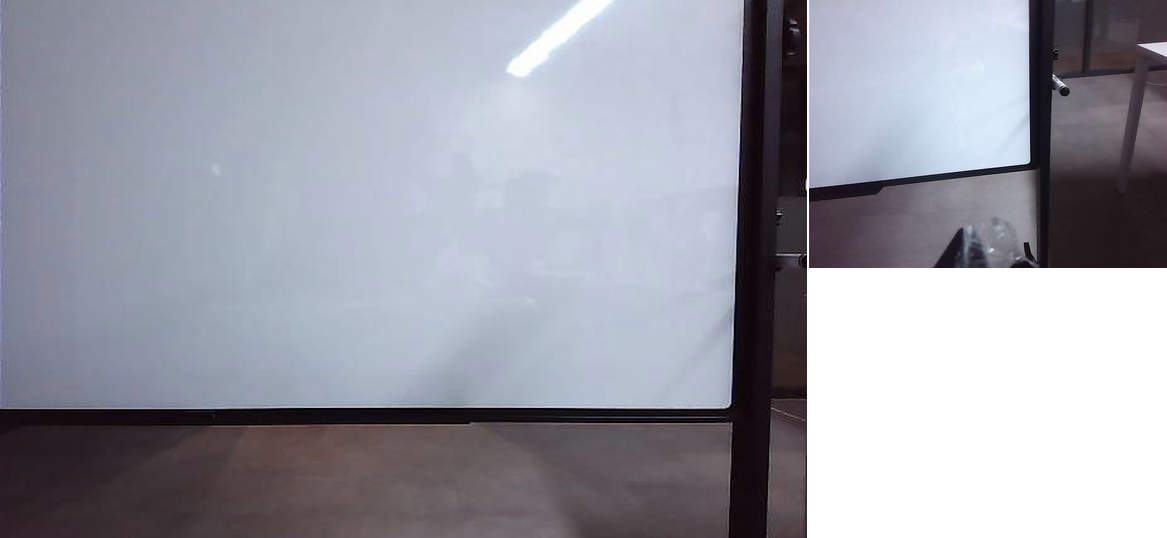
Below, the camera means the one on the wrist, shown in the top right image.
To be in line with the black post at (x=1041, y=112), the fingertips should slide 9 centimetres to the right.
I need to move sideways to line up with the marker pen at (x=1060, y=86), and the move is 12 centimetres to the right.
To be level with the black post at (x=1041, y=112), the gripper must still advance 36 centimetres.
The marker pen at (x=1060, y=86) lies ahead of the gripper tips, along the gripper axis, by 36 centimetres.
